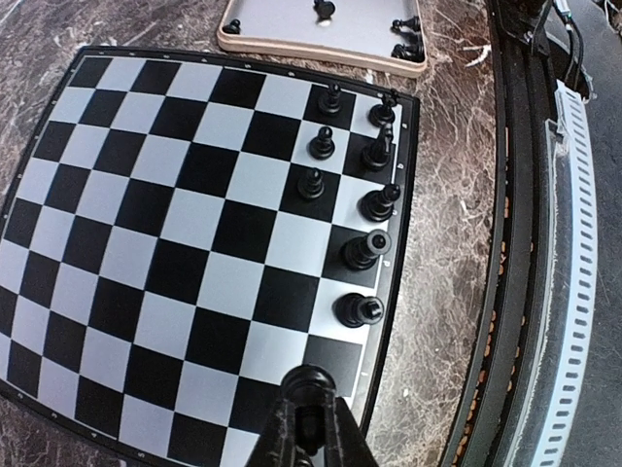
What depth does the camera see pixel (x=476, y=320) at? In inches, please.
About 7.9 inches

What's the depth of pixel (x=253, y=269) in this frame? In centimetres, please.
About 18.1 centimetres

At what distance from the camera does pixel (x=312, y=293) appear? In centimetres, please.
About 18.1 centimetres

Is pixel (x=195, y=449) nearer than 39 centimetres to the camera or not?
Yes

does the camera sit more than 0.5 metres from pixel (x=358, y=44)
No

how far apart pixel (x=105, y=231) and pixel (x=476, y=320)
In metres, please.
About 0.247 metres

